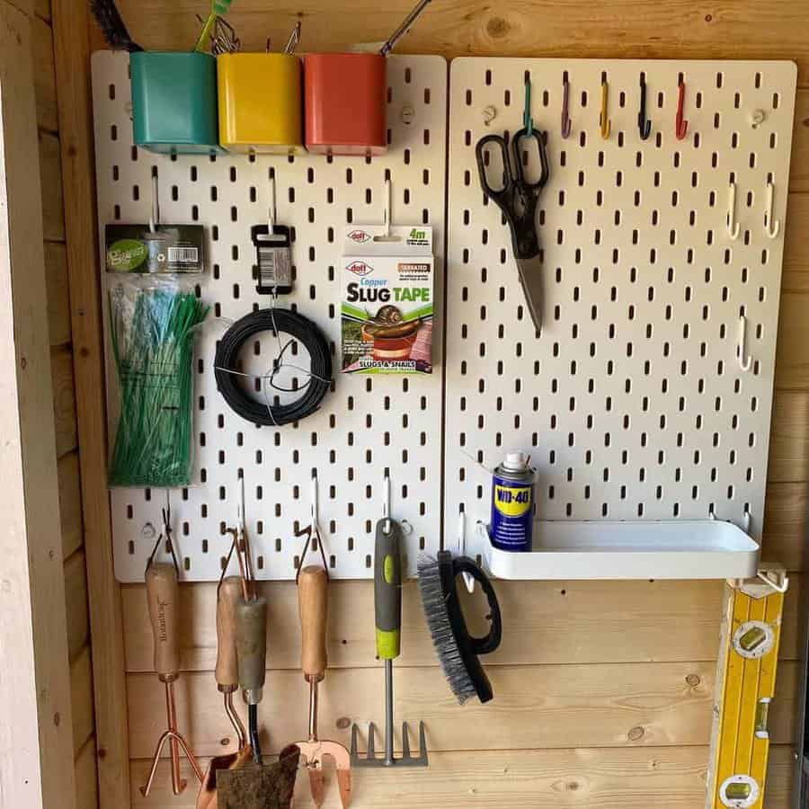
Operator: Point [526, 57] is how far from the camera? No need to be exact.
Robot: 1.3 m
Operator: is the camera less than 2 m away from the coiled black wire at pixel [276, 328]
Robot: Yep
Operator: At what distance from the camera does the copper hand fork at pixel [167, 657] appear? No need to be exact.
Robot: 1.3 m
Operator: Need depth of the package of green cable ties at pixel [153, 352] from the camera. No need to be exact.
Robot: 1.3 m
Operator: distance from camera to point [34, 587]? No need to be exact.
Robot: 1.2 m
